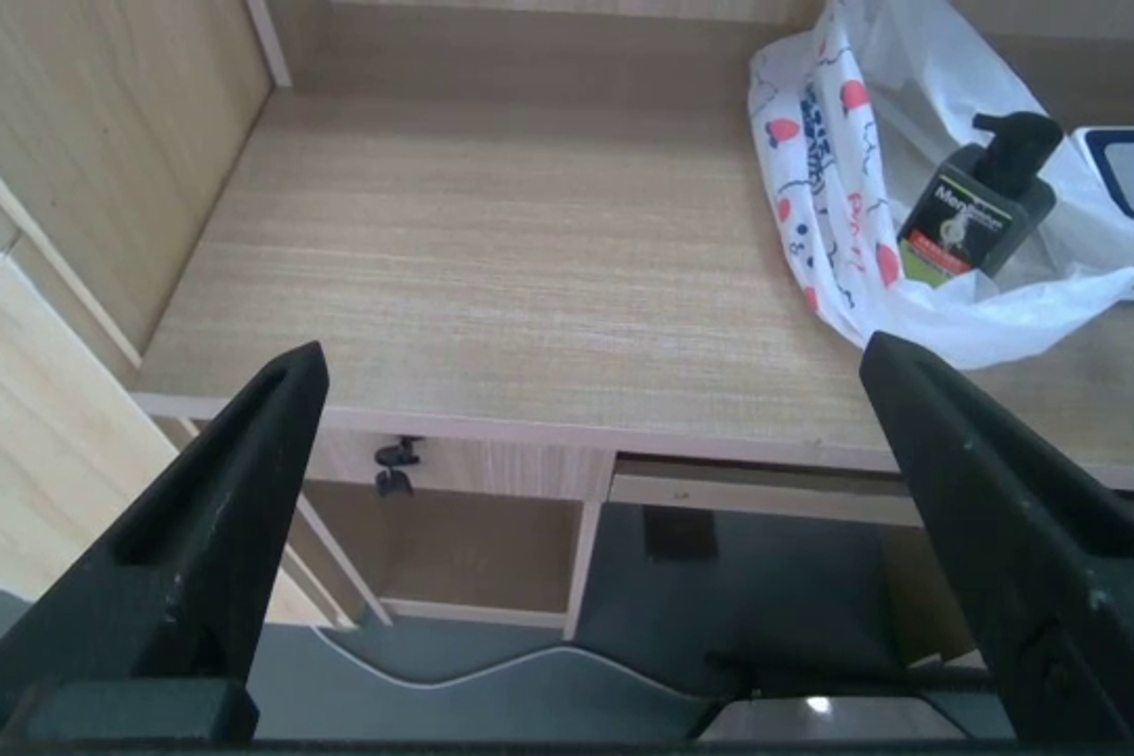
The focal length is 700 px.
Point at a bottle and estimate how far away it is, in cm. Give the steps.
Position in the image: (985, 200)
Edges: (938, 168), (1028, 233)
Size in pixels = √((1028 - 938)² + (233 - 168)²) = 111 px
True size ≈ 6.1 cm
Distance from the camera = focal length × true size / size in pixels = 700 × 6.1 / 111 = 38.5 cm
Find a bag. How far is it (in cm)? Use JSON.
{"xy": [832, 148], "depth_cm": 45.5}
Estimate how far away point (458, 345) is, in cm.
43.9
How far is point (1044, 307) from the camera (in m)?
0.36
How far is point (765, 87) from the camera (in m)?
0.52
